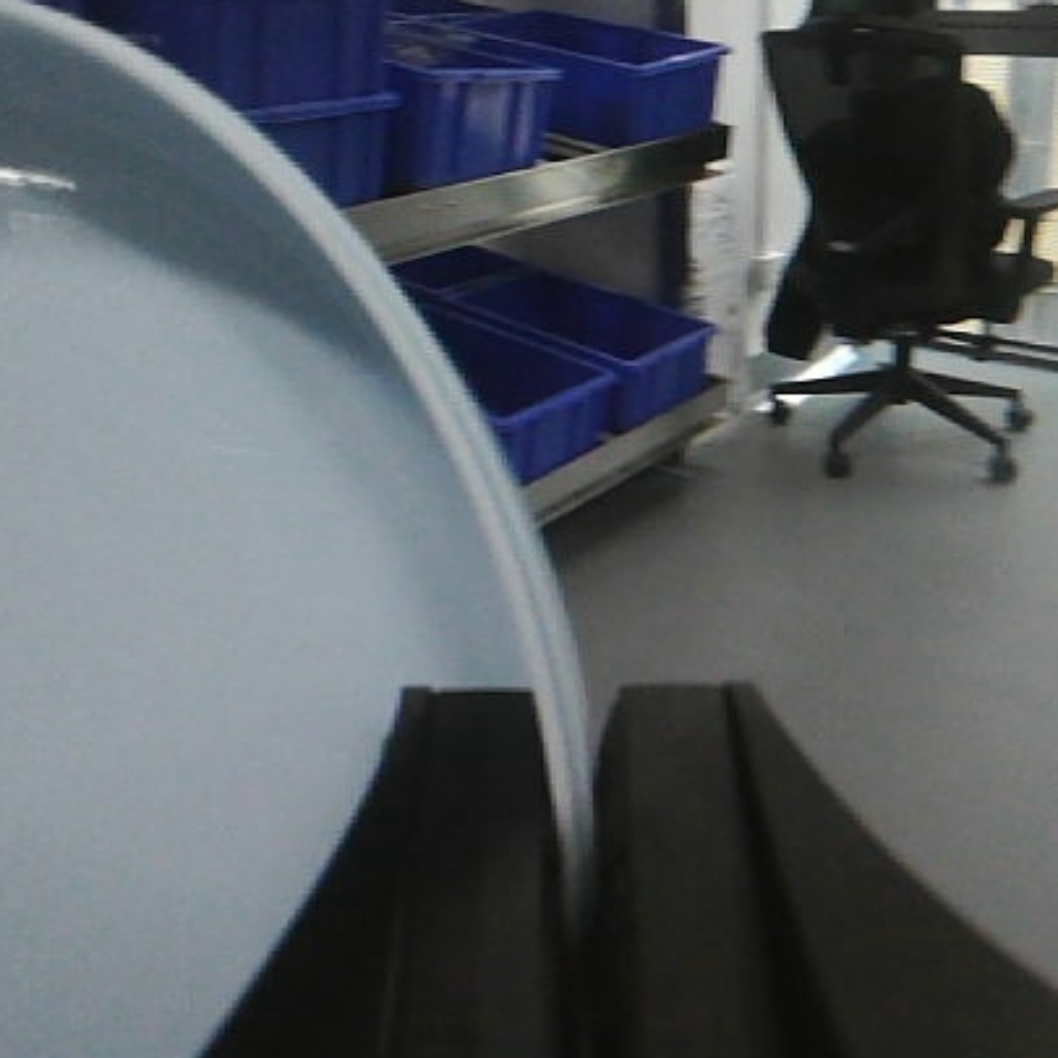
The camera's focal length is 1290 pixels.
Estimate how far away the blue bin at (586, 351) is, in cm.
261.3
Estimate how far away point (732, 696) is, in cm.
12.3
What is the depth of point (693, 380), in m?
2.629
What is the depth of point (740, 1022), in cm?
7.9
